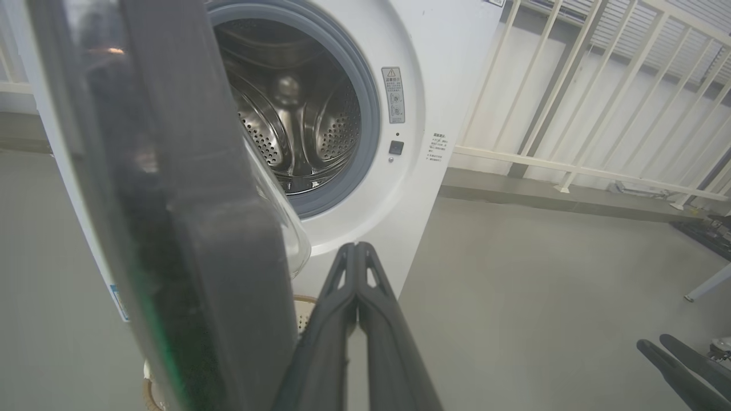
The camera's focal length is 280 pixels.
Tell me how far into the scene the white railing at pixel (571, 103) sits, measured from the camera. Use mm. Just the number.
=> 1326
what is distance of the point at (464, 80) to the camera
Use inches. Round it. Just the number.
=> 16
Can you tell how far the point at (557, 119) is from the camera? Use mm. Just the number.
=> 1367
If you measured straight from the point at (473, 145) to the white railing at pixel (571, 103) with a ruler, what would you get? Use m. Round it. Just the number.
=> 0.49
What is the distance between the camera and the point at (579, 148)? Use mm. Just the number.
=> 1426
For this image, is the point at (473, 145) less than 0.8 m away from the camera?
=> no
